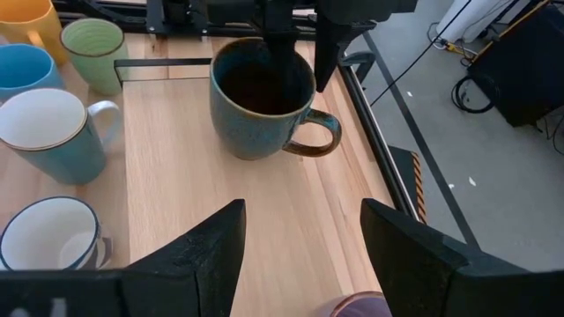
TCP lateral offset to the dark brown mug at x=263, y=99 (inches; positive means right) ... -1.2
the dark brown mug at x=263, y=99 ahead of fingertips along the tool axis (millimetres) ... 210
